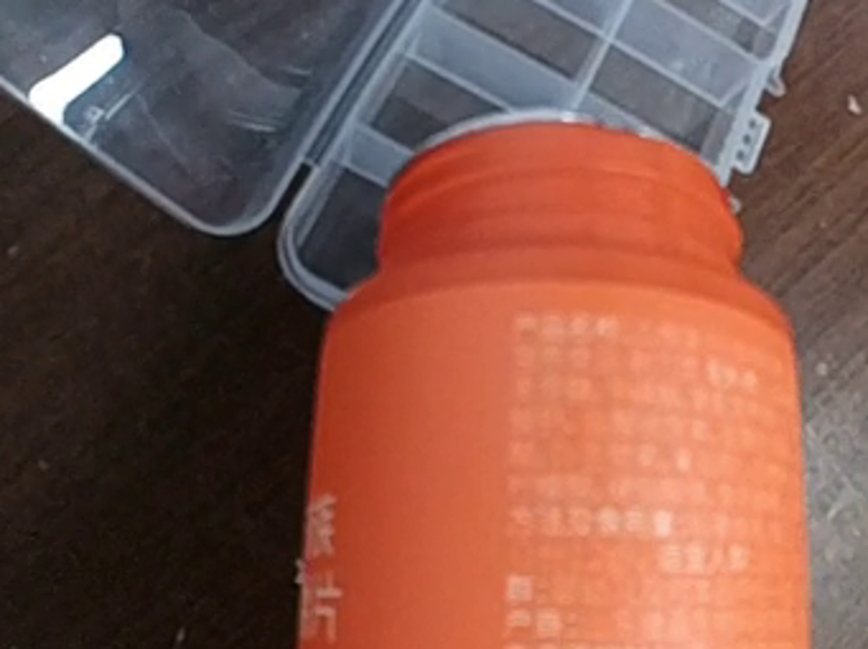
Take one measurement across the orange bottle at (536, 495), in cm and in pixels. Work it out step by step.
True size ≈ 4.6 cm
Opposite edges: (309, 495), (803, 495)
Apparent size = 803 − 309 = 494 px
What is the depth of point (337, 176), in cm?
13.5
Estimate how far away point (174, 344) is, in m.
0.14
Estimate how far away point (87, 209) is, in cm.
13.5
